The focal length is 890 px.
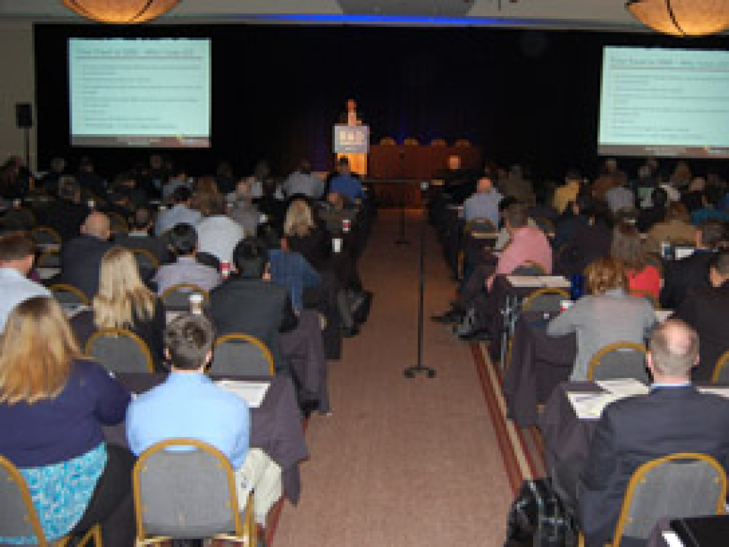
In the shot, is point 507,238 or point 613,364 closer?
point 613,364

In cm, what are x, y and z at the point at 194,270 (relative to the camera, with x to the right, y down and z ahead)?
(-119, -2, 632)

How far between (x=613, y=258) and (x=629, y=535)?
2.19 meters

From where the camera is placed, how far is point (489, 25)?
734 inches

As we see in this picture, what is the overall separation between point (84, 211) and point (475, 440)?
604 cm

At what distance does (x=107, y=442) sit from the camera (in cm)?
428

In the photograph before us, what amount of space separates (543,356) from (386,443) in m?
1.18

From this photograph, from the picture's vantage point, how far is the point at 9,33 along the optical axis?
64.5ft

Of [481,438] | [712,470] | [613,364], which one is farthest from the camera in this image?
[481,438]

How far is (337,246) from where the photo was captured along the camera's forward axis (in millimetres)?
8465

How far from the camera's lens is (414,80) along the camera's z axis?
19.5 meters

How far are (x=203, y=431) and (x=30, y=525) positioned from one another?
0.71 meters

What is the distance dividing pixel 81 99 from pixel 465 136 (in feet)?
26.9

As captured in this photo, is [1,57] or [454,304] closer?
[454,304]

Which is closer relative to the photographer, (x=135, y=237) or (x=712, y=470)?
(x=712, y=470)

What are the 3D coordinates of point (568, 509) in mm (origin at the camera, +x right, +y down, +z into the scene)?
(891, 1031, 3874)

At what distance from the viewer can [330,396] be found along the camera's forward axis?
693 cm

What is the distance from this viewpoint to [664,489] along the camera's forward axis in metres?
3.27

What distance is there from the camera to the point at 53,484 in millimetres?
3467

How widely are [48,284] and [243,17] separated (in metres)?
11.7

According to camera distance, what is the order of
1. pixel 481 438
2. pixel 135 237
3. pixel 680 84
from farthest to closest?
pixel 680 84, pixel 135 237, pixel 481 438

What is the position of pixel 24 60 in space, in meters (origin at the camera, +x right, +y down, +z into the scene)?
(-7.37, -4.64, 19.76)

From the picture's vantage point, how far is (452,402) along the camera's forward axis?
6793mm
